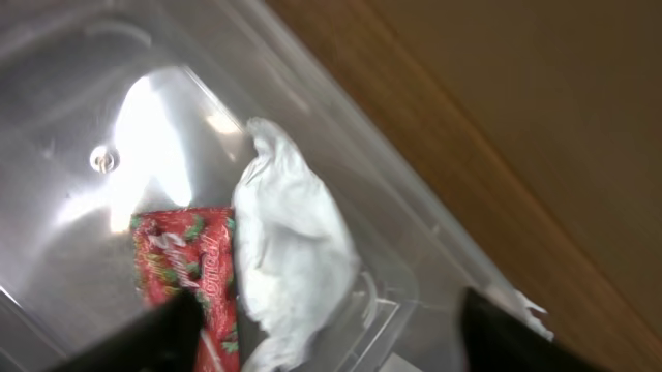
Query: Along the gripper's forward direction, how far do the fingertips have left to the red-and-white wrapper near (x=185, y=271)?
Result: Around 3.1 in forward.
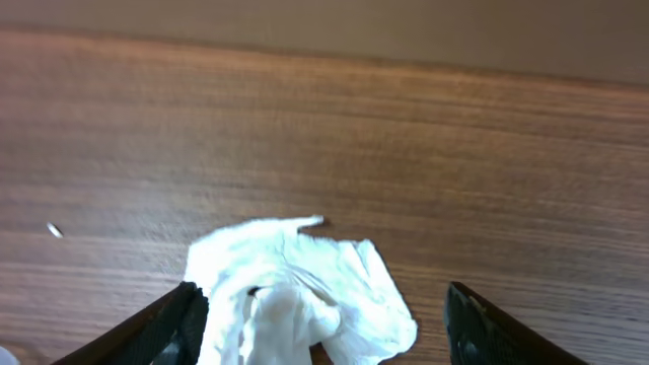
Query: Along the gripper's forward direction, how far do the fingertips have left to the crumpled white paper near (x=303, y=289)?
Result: Around 1.3 in forward.
